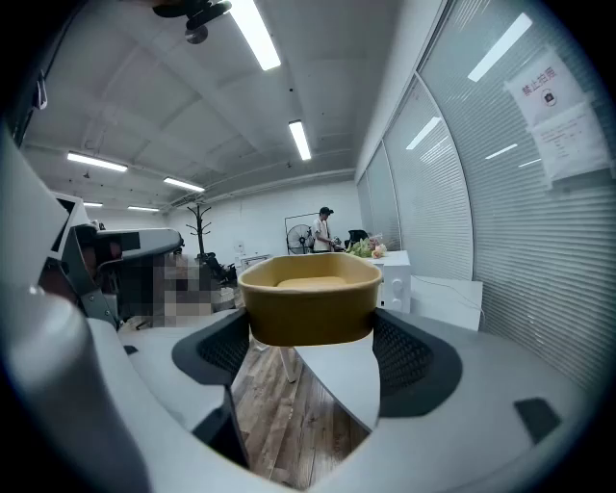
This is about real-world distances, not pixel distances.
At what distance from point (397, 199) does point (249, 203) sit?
469.1 cm

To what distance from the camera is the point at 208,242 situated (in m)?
5.389

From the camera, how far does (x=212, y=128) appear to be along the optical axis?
8.431 feet

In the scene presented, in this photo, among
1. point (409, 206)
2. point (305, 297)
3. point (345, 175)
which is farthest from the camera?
point (345, 175)

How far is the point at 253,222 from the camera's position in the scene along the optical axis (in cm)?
500.3

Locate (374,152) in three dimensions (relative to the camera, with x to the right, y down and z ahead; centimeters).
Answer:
(117.1, -160.7, 221.0)

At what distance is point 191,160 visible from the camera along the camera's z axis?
3.499 m

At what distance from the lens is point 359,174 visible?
11.567ft

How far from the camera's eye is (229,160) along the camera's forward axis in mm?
4102

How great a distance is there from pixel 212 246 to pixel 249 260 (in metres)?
1.915

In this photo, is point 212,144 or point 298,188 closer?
point 212,144

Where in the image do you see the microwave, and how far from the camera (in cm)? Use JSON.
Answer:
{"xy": [393, 278], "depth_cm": 54.0}

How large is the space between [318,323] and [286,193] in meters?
5.033

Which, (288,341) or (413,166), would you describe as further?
(413,166)

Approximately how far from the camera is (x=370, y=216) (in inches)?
134.31

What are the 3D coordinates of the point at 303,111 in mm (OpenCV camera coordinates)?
(-114, -2900, 2549)

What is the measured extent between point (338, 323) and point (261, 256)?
523.4 cm

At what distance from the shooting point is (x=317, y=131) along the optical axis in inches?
129.04

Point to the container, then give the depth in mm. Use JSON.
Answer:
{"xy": [309, 297], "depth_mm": 69}
